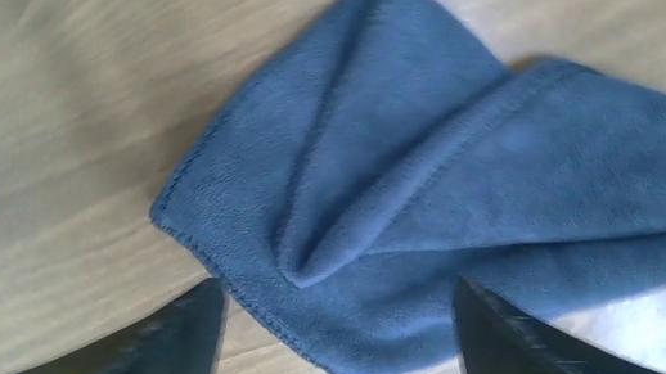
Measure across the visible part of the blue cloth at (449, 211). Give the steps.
True size ≈ 19.8 cm
Endpoints: (224, 107), (629, 294)
Size in the image = √((629 - 224)² + (294 - 107)²) = 446 px
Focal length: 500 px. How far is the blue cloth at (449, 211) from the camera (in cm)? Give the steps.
Distance from the camera = focal length × true size / size in the image = 500 × 19.8 / 446 = 22.2 cm
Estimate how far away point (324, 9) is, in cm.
19.8
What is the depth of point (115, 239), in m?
0.215
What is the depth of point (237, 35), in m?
0.196
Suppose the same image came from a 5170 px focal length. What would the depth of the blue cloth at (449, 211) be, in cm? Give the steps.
Distance from the camera = focal length × true size / size in the image = 5170 × 19.8 / 446 = 229.5 cm
